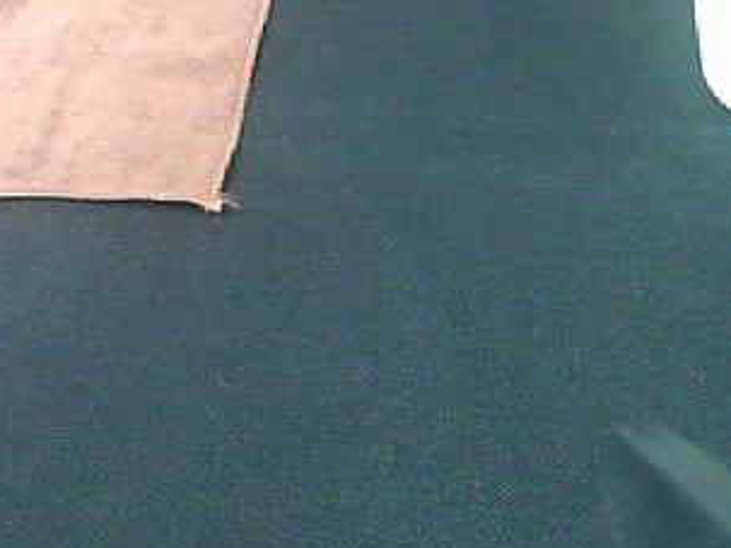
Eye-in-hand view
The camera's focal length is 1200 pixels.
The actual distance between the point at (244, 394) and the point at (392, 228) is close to 9 cm.
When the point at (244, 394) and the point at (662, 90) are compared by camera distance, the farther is the point at (662, 90).
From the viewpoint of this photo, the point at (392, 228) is 46 cm away.
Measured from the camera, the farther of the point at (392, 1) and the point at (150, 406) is the point at (392, 1).
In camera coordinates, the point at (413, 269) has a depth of 45 cm.
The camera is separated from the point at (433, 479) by 40 cm.
